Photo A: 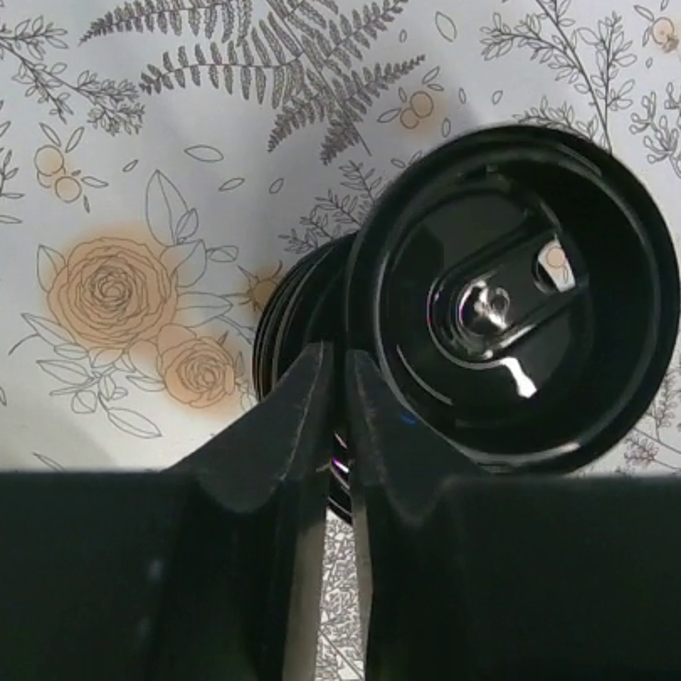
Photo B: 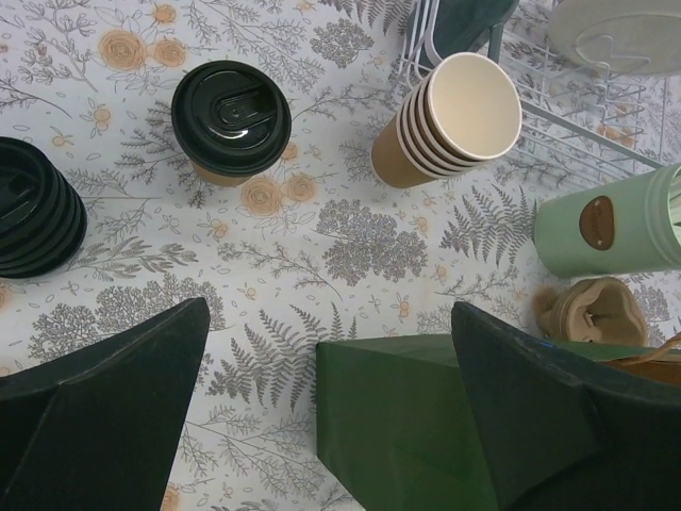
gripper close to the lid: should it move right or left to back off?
right

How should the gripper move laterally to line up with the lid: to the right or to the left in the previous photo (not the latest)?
right

